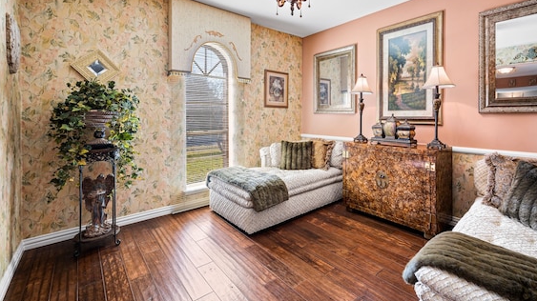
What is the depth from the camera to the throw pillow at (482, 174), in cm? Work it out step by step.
Opposite edges: (481, 158), (481, 196)
Real size parallel to the image plane ≈ 37.1 cm
Size in pixels = 196 − 158 = 38 px
Focal length ≈ 250 px
Distance from the camera = focal length × real size / size in pixels = 250 × 37.1 / 38 = 244.1 cm
